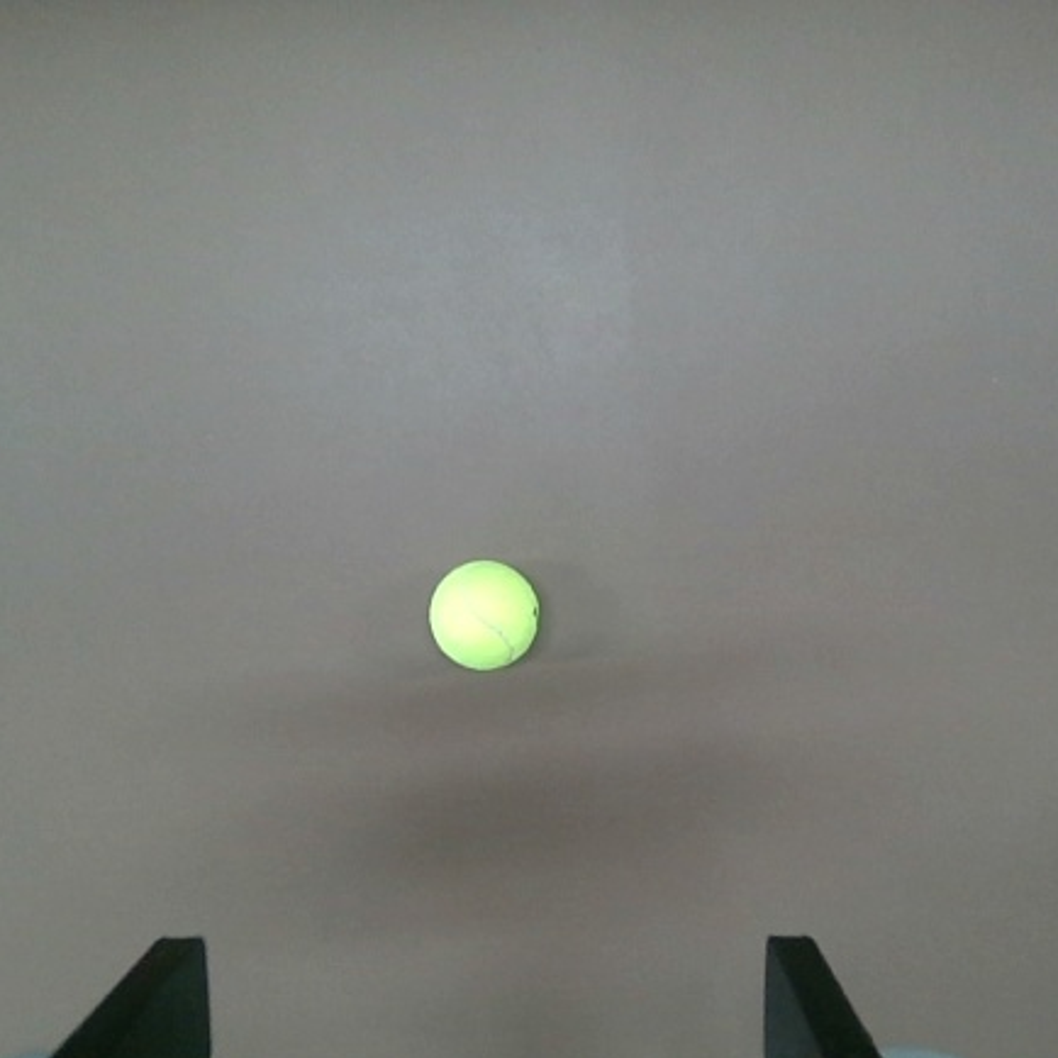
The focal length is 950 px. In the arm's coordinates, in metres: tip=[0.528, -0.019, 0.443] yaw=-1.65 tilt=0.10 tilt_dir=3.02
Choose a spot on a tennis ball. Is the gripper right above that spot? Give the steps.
Tennis ball: at (483, 610)
Where the gripper would land: (535, 566)
Offset right in the image ≈ -0.030 m
Offset up in the image ≈ -0.016 m
Image right, in the arm's axes = (cos(yaw), sin(yaw)) = (cos(-1.65), sin(-1.65)) = (-0.079, -0.997)
Image up, in the arm's axes = (-sin(yaw), cos(yaw)) = (0.997, -0.079)
Move = offset right × image right + offset up × image up = -0.030 × (-0.079, -0.997) + (-0.016) × (0.997, -0.079) = (-0.014, 0.031) m
New position = tip + move = (0.528, -0.019) + (-0.014, 0.031) = (0.514, 0.012) m
Distance to move = √((-0.014)² + 0.031²) = 0.034 m
Lined up (within 0.02 m)? 0.034 ≥ 0.02, so no
